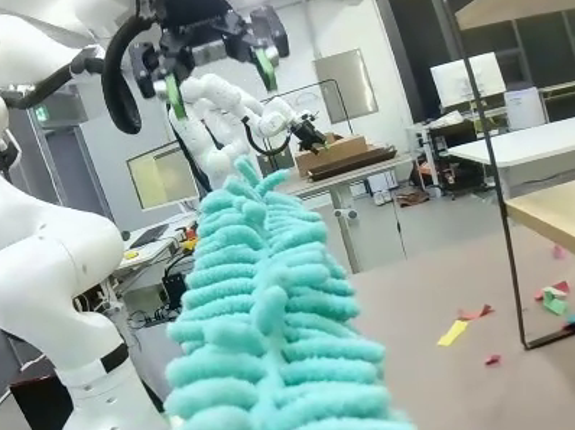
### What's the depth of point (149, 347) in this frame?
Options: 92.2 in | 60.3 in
92.2 in

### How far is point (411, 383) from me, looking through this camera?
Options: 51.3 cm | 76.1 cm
51.3 cm

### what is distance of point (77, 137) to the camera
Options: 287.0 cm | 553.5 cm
553.5 cm

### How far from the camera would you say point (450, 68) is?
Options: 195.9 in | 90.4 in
195.9 in

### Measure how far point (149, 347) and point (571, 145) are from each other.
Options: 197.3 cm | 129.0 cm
197.3 cm

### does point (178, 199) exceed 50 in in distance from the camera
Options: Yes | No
Yes

